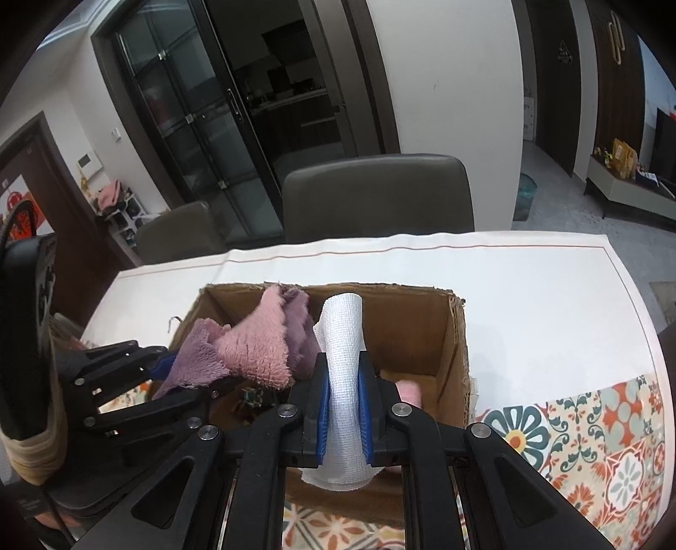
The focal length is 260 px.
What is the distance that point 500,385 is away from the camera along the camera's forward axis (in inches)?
9.63

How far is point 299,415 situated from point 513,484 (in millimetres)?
70

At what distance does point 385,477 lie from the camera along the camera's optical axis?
209 mm

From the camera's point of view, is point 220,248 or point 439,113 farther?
point 439,113

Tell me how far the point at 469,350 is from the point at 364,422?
25.5cm

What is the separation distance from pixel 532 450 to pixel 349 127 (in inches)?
58.94

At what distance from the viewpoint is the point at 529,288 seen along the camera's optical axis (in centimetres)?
31.0

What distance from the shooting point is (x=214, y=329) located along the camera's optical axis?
0.148 m

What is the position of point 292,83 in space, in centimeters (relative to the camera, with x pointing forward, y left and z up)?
(253.8, 64.1, 269.0)

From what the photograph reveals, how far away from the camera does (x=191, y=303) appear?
18.62 inches

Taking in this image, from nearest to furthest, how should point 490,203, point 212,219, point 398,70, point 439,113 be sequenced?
point 212,219 < point 398,70 < point 439,113 < point 490,203

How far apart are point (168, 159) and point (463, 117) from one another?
69.52 inches

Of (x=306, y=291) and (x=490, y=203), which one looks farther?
(x=490, y=203)

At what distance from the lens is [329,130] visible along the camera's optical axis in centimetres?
271.2

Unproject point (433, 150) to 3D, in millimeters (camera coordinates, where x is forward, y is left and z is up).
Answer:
(1009, -416, 638)

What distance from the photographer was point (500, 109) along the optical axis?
750 mm

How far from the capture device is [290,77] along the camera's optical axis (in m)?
2.474

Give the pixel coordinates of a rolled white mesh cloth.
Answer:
(342, 373)
